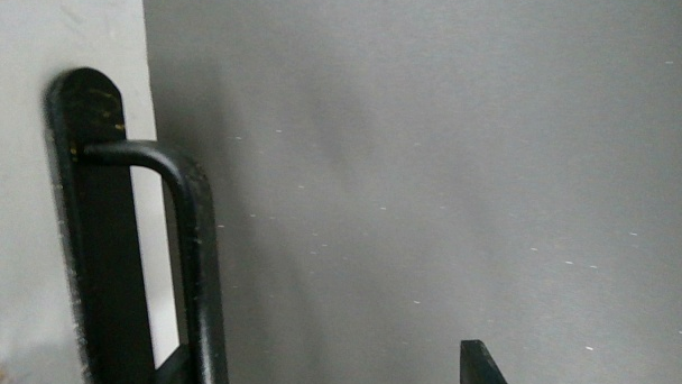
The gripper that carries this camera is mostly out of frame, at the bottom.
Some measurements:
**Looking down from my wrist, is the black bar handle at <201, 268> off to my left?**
Yes

